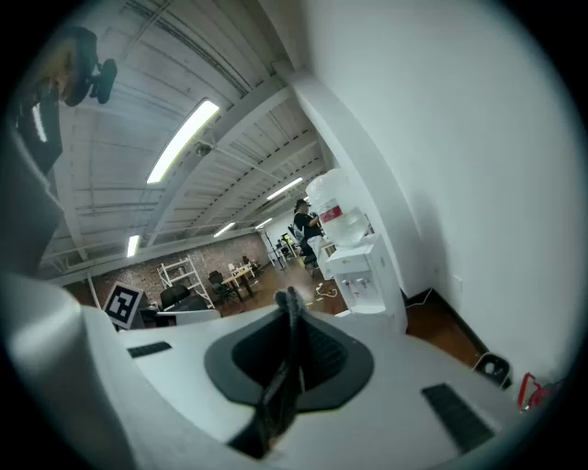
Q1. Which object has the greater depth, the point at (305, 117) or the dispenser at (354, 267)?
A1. The point at (305, 117) lies farther out.

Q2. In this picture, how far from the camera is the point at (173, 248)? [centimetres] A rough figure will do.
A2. Roughly 351 cm from the viewpoint.

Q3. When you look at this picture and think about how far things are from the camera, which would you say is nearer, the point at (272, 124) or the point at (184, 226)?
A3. The point at (272, 124), it seems.

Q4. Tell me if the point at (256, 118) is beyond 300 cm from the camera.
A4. no

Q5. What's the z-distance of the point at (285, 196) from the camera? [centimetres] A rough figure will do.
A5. 441 cm from the camera.

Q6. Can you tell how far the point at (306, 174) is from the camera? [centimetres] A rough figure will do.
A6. I'd estimate 403 cm.

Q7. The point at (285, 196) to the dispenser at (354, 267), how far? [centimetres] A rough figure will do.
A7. Close to 400 cm.

